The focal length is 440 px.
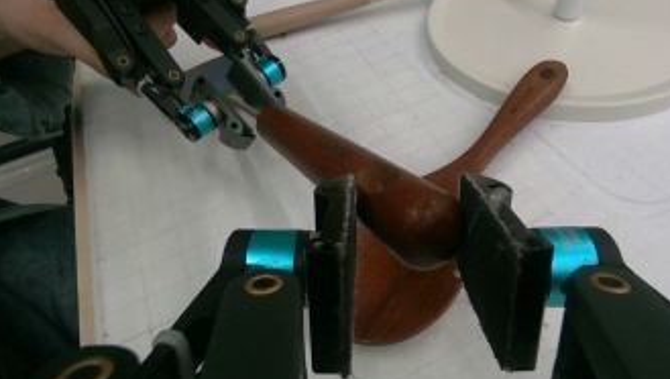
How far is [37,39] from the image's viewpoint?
266 millimetres

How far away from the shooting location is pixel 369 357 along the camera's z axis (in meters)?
0.20

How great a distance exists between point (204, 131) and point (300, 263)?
0.16m

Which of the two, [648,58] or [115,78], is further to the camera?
[648,58]

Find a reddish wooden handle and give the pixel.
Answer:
(339, 159)

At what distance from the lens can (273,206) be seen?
26.5cm

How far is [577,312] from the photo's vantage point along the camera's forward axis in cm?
6.5

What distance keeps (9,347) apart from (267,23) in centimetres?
29.9

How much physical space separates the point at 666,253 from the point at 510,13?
0.706 ft

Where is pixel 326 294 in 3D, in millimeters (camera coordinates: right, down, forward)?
(-1, 18, 75)

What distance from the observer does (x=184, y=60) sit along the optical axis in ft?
1.26

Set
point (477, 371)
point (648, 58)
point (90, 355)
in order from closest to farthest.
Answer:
point (90, 355)
point (477, 371)
point (648, 58)

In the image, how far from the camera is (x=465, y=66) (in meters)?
0.30

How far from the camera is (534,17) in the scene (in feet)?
1.07

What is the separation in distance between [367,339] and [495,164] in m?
0.13

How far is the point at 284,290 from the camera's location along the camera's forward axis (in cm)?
6.8

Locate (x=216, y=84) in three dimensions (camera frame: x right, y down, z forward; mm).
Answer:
(-64, -57, 246)

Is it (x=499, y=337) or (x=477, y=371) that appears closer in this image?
(x=499, y=337)
